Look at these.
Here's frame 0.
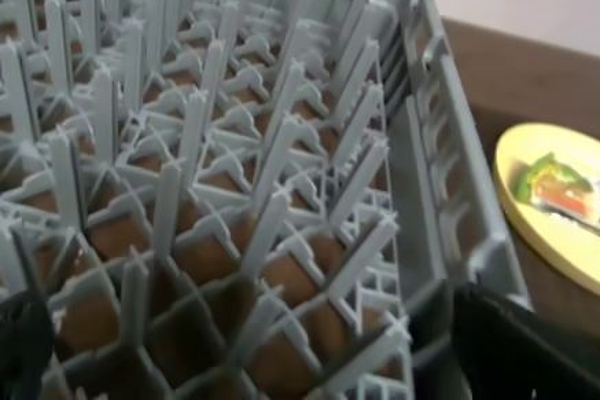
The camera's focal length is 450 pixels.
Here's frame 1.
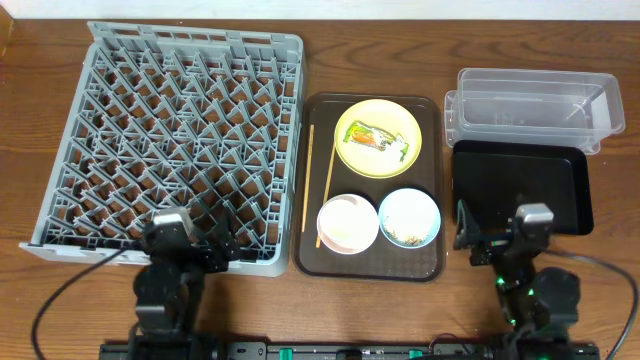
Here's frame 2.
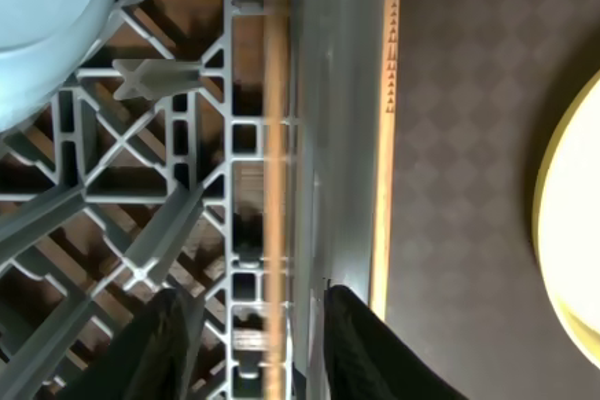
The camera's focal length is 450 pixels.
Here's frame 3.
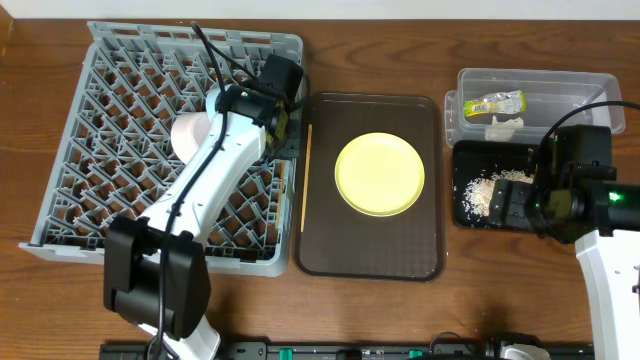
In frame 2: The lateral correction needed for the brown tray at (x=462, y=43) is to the right.
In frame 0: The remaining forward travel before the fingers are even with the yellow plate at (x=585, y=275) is 182 mm.
